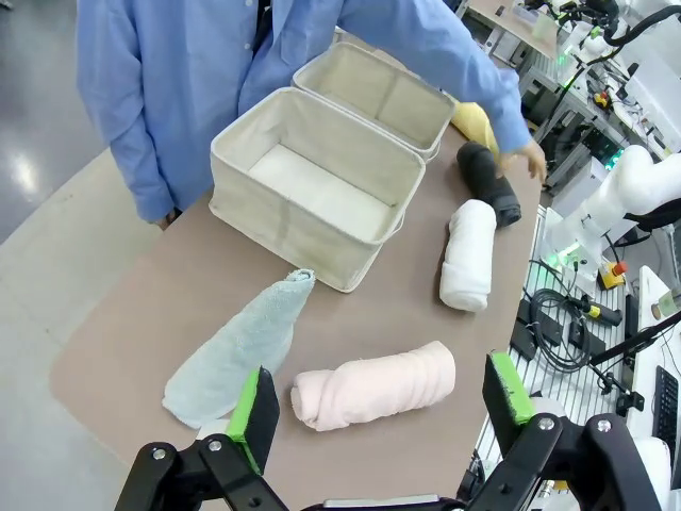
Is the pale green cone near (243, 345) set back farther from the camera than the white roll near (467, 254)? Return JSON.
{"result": false}

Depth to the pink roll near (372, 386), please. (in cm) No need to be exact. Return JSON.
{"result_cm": 46}

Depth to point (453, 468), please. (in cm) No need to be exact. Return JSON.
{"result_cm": 51}

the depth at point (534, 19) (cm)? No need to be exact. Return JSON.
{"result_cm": 196}

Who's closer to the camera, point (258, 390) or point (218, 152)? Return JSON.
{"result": "point (258, 390)"}

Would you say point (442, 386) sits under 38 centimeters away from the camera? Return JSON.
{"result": false}

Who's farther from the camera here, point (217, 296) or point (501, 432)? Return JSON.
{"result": "point (217, 296)"}

